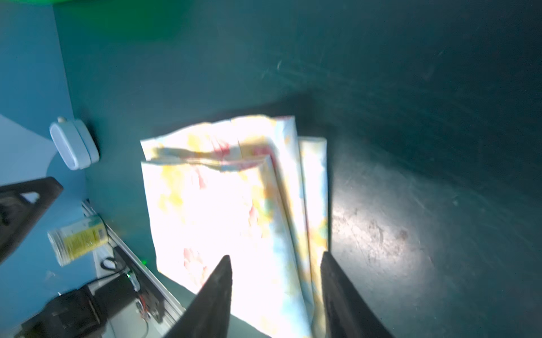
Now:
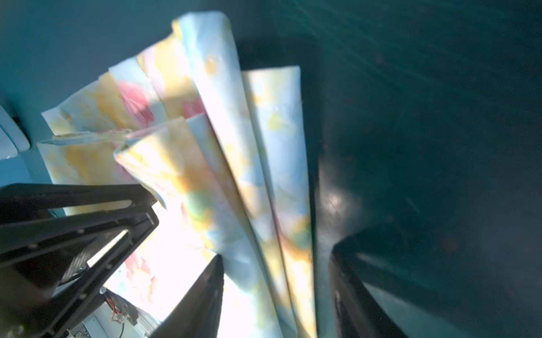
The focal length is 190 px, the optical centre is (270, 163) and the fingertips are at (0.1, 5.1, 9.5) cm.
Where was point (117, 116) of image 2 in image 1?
[200, 148]
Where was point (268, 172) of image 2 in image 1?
[305, 191]
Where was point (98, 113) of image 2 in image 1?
[185, 145]
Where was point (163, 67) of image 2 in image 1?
[246, 127]
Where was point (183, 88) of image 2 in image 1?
[258, 140]
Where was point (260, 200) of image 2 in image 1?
[301, 206]
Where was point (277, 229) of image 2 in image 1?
[307, 226]
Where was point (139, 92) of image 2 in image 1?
[225, 138]
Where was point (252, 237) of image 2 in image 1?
[289, 231]
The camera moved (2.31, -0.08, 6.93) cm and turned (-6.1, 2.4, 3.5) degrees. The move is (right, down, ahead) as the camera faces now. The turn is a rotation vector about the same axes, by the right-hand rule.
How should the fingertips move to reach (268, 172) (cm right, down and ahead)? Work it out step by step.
In image 1: (305, 191)
Lens distortion: small
Without the rotation = (305, 191) rotated by (6.1, -2.4, -3.5) degrees = (298, 169)
Shift in x = 298 - 268 = 30 px
Pixels from centre = 298 - 270 = 28 px
Depth = (focal length * move right - pixels from centre * move ahead) / shift = (190 * 2.31 - 28 * 6.93) / 30 = (438.9 - 194.04) / 30 = 244.86 / 30 = 8.2 cm
Right of the camera = (x - centre x) * depth / focal length = (268 - 270) * 8.2 / 190 = -0.1 cm
Down from the camera = (y - centre y) * depth / focal length = (172 - 163) * 8.2 / 190 = 0.4 cm
From the fingertips = (right, down, depth) - fingertips = (-0.1, 0.4, 8.2) - (0.1, 5.1, 9.5) = (-0.2, -4.7, -1.3) cm
Would closing now pinch that exact spot? no
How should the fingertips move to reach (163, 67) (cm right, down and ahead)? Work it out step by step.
In image 1: (246, 127)
Lens distortion: small
Without the rotation = (246, 127) rotated by (6.1, -2.4, -3.5) degrees = (234, 107)
Shift in x = 234 - 163 = 71 px
Pixels from centre = 234 - 270 = -36 px
Depth = (focal length * move right - pixels from centre * move ahead) / shift = (190 * 2.31 - (-36) * 6.93) / 71 = (438.9 - (-249.48)) / 71 = 688.38 / 71 = 9.7 cm
Right of the camera ~ -5.5 cm
Down from the camera ~ -4.6 cm
From the fingertips = (right, down, depth) - fingertips = (-5.5, -4.6, 9.7) - (0.1, 5.1, 9.5) = (-5.6, -9.7, 0.2) cm
Would closing now pinch that exact spot? no
